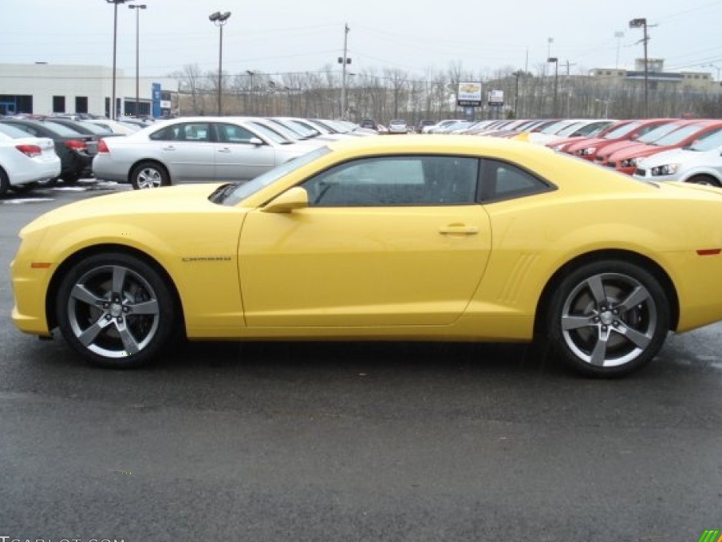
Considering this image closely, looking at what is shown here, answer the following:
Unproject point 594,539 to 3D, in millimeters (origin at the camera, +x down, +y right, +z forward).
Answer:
(1030, 898, 3271)

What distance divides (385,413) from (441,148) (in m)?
1.69

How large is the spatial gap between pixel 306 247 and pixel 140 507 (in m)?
1.94

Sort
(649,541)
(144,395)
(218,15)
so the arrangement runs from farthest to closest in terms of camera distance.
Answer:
1. (218,15)
2. (144,395)
3. (649,541)

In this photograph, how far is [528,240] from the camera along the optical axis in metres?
4.97

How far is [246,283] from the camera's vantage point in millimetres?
5037

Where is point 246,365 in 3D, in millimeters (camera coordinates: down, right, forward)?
(601, -728, 5404)

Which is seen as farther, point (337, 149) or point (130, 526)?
point (337, 149)

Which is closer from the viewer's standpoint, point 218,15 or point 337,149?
point 337,149

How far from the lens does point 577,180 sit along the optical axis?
16.9 ft

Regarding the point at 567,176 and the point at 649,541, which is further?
the point at 567,176

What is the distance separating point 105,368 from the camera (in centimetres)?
528

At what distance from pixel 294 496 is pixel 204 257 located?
1.88 metres

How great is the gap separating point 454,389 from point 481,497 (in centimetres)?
137

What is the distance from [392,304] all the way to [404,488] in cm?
153

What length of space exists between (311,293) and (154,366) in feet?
3.76

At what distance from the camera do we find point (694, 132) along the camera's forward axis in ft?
51.2

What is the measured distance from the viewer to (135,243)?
5100 millimetres

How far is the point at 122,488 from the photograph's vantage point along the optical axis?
3687mm

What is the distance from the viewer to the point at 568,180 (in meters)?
5.15

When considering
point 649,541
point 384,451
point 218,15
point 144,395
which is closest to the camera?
point 649,541

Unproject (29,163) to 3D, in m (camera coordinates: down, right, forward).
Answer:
(-2.01, -6.19, 15.92)

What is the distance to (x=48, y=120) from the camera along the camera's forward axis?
22.8m
